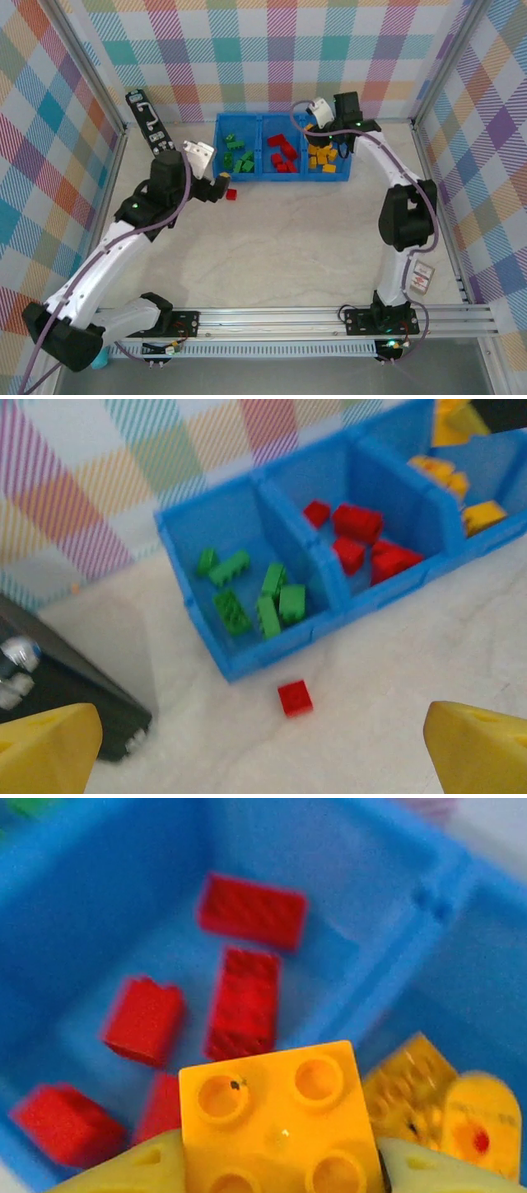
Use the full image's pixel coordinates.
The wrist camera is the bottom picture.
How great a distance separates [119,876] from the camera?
26.0 centimetres

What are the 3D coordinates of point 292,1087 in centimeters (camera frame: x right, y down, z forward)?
(0.5, 1.5, 8.2)

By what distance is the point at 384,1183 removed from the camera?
7.5 centimetres

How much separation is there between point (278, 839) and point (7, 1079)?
20.7cm

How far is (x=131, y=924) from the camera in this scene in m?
0.296

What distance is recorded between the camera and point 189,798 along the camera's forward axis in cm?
26.5

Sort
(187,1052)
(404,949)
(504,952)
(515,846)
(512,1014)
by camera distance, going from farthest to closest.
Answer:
1. (515,846)
2. (187,1052)
3. (512,1014)
4. (504,952)
5. (404,949)

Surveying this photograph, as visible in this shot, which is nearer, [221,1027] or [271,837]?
[221,1027]

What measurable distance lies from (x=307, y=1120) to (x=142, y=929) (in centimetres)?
25.1

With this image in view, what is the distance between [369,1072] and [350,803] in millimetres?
150

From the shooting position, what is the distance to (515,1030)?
0.884 ft

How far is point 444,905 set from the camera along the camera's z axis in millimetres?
206

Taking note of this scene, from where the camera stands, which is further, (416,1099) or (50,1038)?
(50,1038)

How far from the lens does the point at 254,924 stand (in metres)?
0.302

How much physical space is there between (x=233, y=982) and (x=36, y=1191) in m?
0.132

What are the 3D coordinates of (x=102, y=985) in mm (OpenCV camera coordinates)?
(-99, -6, 304)

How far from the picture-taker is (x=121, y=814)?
0.232m
